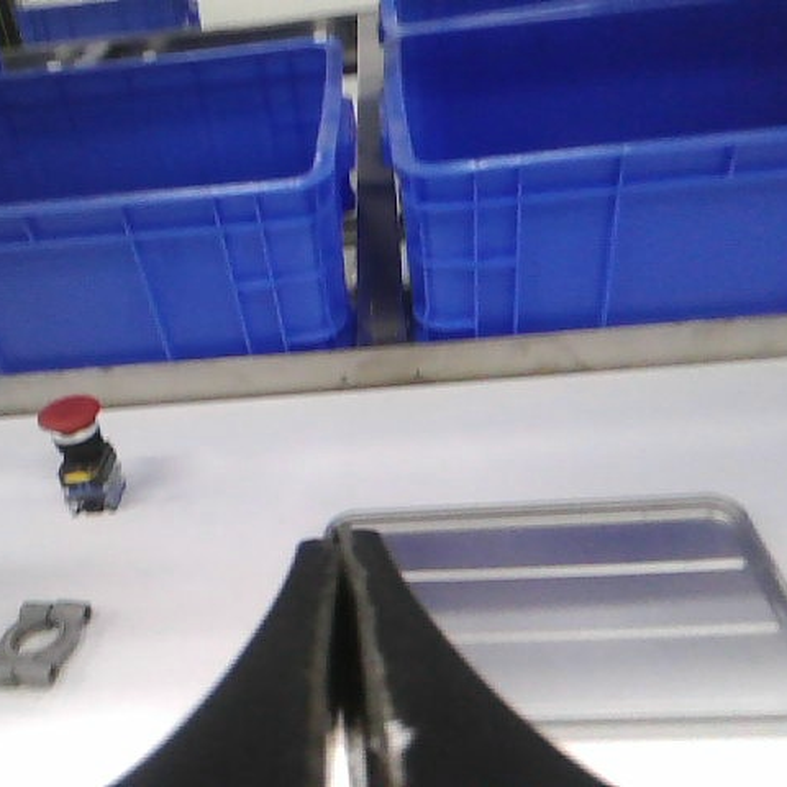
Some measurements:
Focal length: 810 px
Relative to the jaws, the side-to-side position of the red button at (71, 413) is 16 centimetres left.
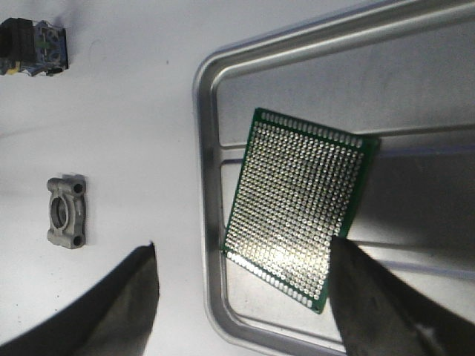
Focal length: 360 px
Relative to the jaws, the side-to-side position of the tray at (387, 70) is 6 centimetres right.
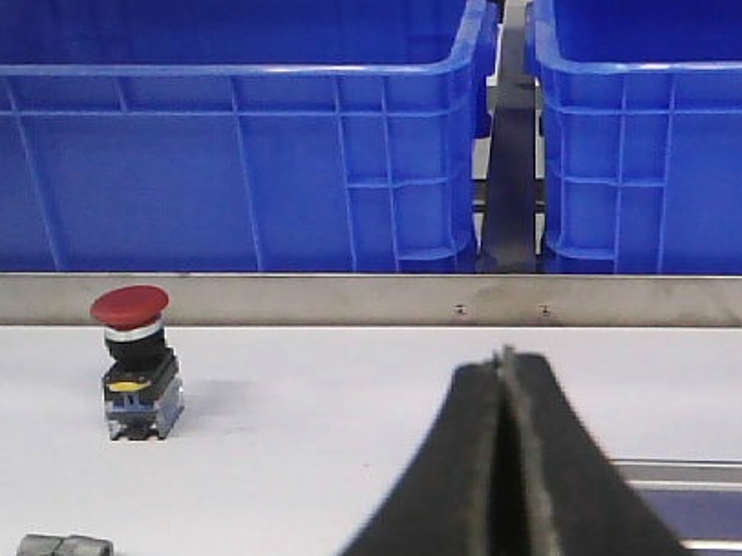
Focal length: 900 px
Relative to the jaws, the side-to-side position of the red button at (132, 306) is 19 centimetres left.
